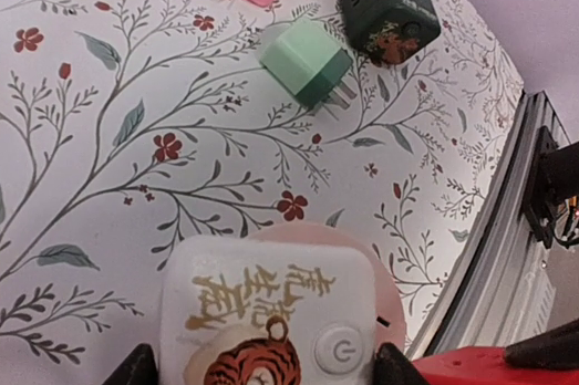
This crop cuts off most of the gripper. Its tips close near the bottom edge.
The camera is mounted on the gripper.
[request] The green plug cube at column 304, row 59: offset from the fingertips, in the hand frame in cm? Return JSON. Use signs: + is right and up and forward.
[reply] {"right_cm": 2.3, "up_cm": 5.8, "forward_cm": 15.6}
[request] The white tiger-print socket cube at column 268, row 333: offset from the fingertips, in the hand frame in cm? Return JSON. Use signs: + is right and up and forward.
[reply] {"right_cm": 0.1, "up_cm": 1.8, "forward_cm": -0.2}
